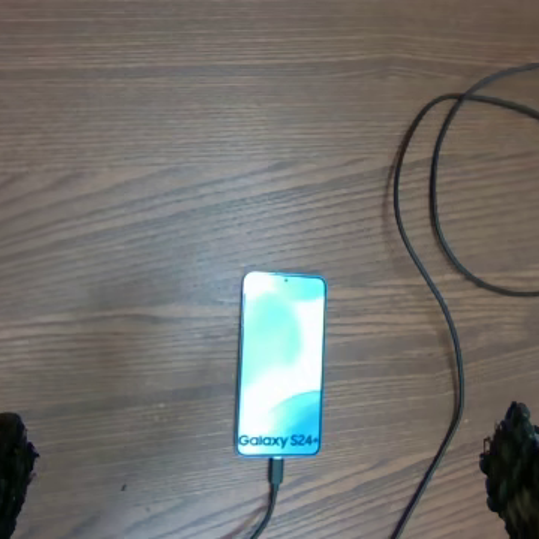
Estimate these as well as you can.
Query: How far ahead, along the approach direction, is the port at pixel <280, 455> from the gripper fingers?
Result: Looks like 24 centimetres.
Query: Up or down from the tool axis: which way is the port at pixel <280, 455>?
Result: You'd move down.
